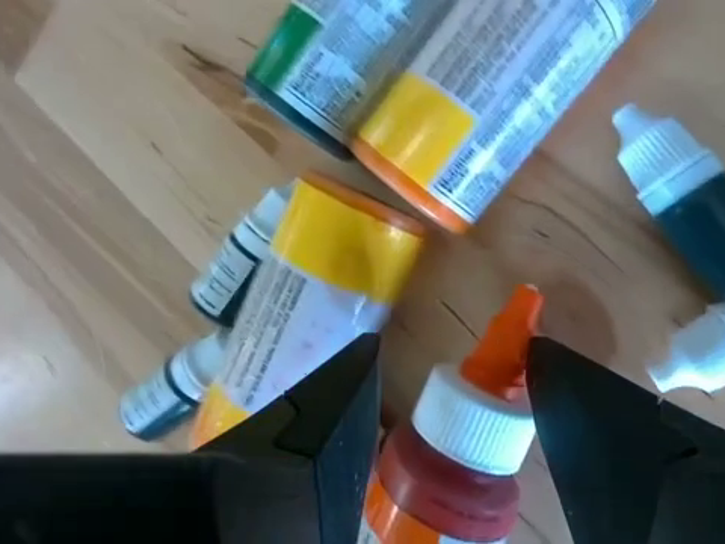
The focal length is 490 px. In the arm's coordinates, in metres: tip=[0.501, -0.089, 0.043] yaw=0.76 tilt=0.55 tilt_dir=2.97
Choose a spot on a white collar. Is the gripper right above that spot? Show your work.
White collar: at (464, 431)
Where the gripper would land: (463, 361)
Gap right in the picture ≈ 0.002 m
Gap up in the picture ≈ -0.013 m
Picture right, in the arm's axes = (cos(yaw), sin(yaw)) = (cos(0.76), sin(0.76)) = (0.725, 0.689)
Picture up, in the arm's axes = (-sin(yaw), cos(yaw)) = (-0.689, 0.725)
Move = gap right · picture right + gap up · picture up = 0.002 · (0.725, 0.689) + (-0.013) · (-0.689, 0.725) = (0.010, -0.008) m
Goal = tip + move = (0.501, -0.089) + (0.010, -0.008) = (0.511, -0.097) m
Length of the move = √(0.010² + (-0.008)²) = 0.013 m
Lined up (within 0.02 m)? 0.013 < 0.02, so yes
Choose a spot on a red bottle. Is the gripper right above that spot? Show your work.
Red bottle: at (446, 469)
Where the gripper would land: (463, 361)
Gap right in the picture ≈ -0.002 m
Gap up in the picture ≈ -0.021 m
Picture right, in the arm's axes = (cos(yaw), sin(yaw)) = (cos(0.76), sin(0.76)) = (0.725, 0.689)
Picture up, in the arm's axes = (-sin(yaw), cos(yaw)) = (-0.689, 0.725)
Move = gap right · picture right + gap up · picture up = -0.002 · (0.725, 0.689) + (-0.021) · (-0.689, 0.725) = (0.013, -0.017) m
Goal = tip + move = (0.501, -0.089) + (0.013, -0.017) = (0.514, -0.106) m
Length of the move = √(0.013² + (-0.017)²) = 0.021 m
Lined up (within 0.02 m)? 0.021 ≥ 0.02, so no
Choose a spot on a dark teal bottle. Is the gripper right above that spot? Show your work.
Dark teal bottle: at (703, 213)
Where the gripper would land: (463, 361)
Gap right in the picture ≈ 0.052 m
Gap up in the picture ≈ 0.032 m
Picture right, in the arm's axes = (cos(yaw), sin(yaw)) = (cos(0.76), sin(0.76)) = (0.725, 0.689)
Picture up, in the arm's axes = (-sin(yaw), cos(yaw)) = (-0.689, 0.725)
Move = gap right · picture right + gap up · picture up = 0.052 · (0.725, 0.689) + 0.032 · (-0.689, 0.725) = (0.016, 0.059) m
Goal = tip + move = (0.501, -0.089) + (0.016, 0.059) = (0.517, -0.030) m
Length of the move = √(0.016² + 0.059²) = 0.061 m
Lined up (within 0.02 m)? 0.061 ≥ 0.02, so no
